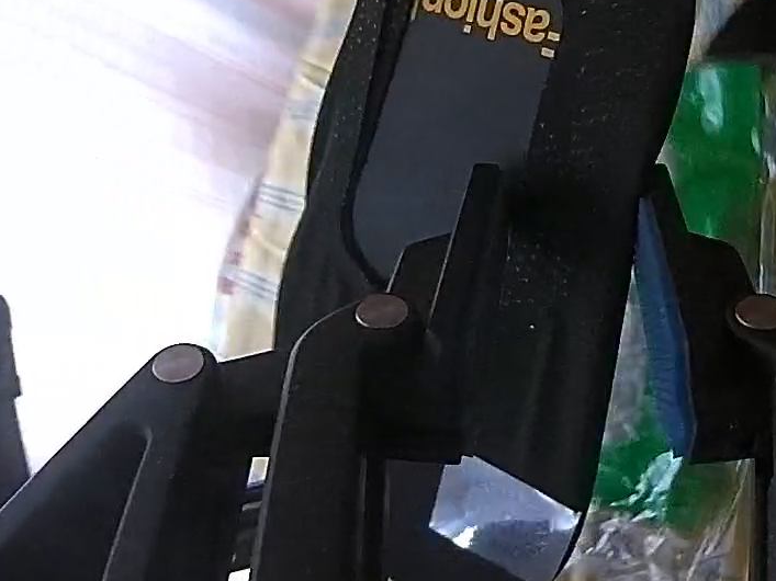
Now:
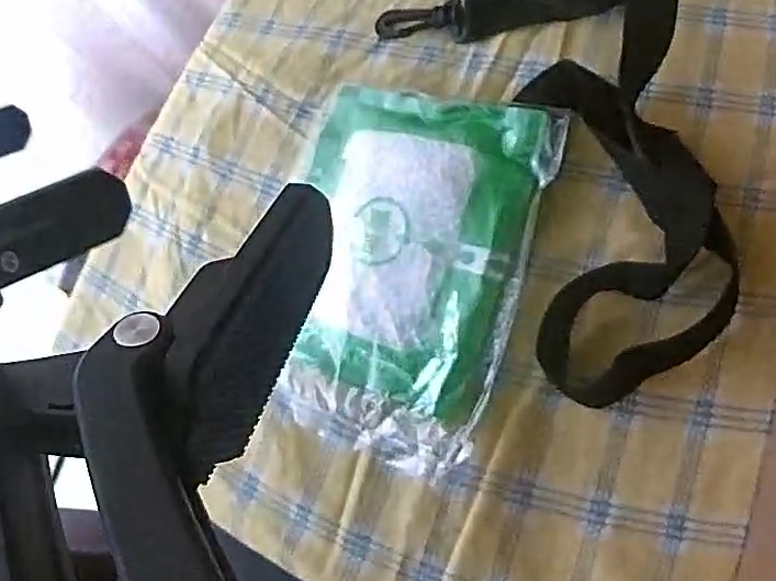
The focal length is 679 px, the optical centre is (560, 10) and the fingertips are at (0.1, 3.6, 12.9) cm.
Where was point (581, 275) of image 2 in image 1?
out of view
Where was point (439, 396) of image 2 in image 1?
[670, 495]
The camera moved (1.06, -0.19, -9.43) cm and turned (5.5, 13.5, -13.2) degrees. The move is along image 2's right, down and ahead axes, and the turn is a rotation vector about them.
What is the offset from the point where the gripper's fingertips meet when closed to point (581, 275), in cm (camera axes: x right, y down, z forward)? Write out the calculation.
In image 1: out of view, so can't triangulate
Estimated depth ≈ 25.2 cm
Right of the camera ≈ 0.8 cm
Down from the camera ≈ 10.4 cm
From the fingertips = (right, down, depth) − fingertips = (0.8, 10.4, 25.2) − (0.1, 3.6, 12.9) = (0.7, 6.8, 12.3) cm
Is that point where the fingertips would close? no
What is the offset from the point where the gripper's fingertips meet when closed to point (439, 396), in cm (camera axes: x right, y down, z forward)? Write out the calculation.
In image 1: (670, 495)
Lens distortion: too large to triangulate
Estimated depth ≈ 22.7 cm
Right of the camera ≈ -4.6 cm
Down from the camera ≈ 14.8 cm
From the fingertips = (right, down, depth) − fingertips = (-4.6, 14.8, 22.7) − (0.1, 3.6, 12.9) = (-4.7, 11.2, 9.8) cm
Is that point where the fingertips would close? no
